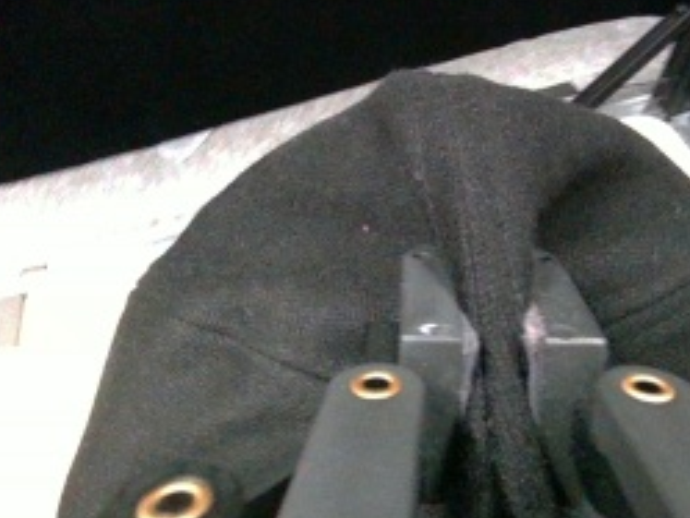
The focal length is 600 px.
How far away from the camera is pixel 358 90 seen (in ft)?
4.048

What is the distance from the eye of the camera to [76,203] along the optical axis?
4.109 feet

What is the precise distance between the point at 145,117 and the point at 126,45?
16.4 cm

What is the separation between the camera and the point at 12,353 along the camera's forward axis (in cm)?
42.3

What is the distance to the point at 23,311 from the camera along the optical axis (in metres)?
0.439

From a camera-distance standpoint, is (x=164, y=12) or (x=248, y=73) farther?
(x=248, y=73)

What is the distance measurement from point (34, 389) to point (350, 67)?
0.930 meters

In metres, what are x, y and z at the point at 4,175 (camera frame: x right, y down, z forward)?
(-0.623, -0.155, 1.182)

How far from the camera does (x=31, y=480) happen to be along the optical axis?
14.73 inches

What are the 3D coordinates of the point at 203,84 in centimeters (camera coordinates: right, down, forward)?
(-25.5, -32.0, 112.9)

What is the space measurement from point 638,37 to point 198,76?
96.1 cm

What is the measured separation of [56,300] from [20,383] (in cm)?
6.0

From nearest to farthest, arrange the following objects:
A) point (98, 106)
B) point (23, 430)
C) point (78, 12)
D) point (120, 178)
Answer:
point (23, 430)
point (78, 12)
point (98, 106)
point (120, 178)

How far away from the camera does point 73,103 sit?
108.9 centimetres

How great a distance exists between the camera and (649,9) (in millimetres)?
1270

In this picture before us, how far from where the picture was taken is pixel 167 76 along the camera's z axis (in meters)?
1.093

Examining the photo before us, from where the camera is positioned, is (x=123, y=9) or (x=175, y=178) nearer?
(x=123, y=9)

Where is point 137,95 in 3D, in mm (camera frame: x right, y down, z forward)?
(-365, -291, 1109)

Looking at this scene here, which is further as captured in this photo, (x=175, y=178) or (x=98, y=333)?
(x=175, y=178)

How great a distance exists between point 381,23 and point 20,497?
3.219ft

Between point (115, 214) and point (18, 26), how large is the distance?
0.416 m

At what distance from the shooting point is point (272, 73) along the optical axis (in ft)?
3.775

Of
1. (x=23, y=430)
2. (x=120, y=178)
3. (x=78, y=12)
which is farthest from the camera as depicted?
(x=120, y=178)
